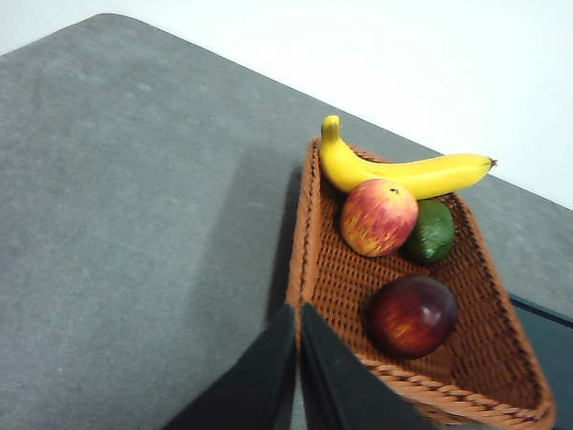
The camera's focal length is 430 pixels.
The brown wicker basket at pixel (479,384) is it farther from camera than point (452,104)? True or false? False
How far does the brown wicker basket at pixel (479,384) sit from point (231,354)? 19.2 cm
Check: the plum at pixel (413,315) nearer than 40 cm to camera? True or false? True
